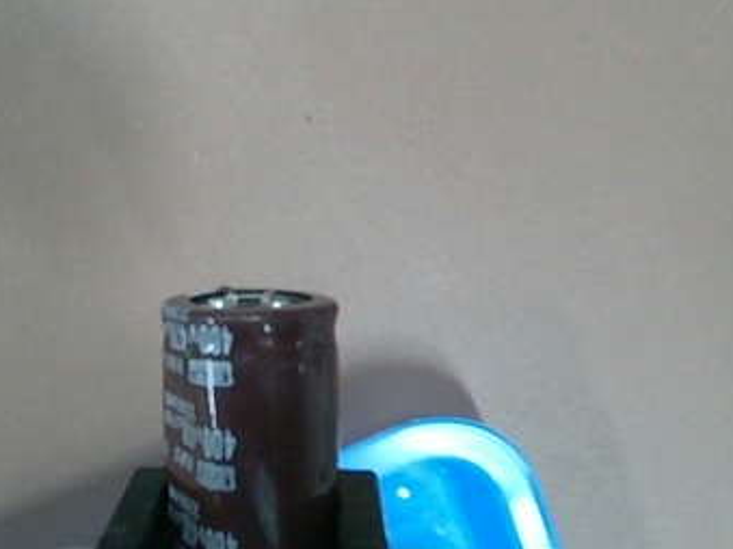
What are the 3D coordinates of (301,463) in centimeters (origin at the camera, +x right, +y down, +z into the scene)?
(-1.0, 2.9, 13.1)

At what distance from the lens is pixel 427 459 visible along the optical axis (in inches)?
10.91

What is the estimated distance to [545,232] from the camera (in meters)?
0.30

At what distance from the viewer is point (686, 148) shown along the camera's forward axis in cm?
30.8

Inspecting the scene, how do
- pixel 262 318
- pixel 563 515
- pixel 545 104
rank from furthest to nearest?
pixel 563 515 > pixel 545 104 > pixel 262 318

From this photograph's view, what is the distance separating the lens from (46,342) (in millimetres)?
273

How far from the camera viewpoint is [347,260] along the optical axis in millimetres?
289

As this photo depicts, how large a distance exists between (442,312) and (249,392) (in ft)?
0.59

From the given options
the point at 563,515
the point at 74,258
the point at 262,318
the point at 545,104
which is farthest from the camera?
the point at 563,515

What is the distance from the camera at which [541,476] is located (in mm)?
322

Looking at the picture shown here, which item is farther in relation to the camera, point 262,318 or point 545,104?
point 545,104

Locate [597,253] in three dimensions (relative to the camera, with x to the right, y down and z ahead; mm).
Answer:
(83, -8, 309)

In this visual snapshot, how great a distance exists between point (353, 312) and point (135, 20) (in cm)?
12.2

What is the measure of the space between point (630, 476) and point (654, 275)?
0.08m

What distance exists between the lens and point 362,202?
0.939 ft

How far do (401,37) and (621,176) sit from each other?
3.71 inches

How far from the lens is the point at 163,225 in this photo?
273 mm

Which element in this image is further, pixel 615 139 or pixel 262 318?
pixel 615 139

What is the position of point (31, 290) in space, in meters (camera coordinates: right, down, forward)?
(-0.110, 0.005, 0.269)

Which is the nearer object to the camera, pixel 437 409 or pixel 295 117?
pixel 295 117

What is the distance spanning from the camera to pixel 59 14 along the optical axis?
0.830ft

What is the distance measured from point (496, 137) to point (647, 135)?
0.06 metres

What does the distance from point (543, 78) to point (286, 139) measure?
3.61 inches
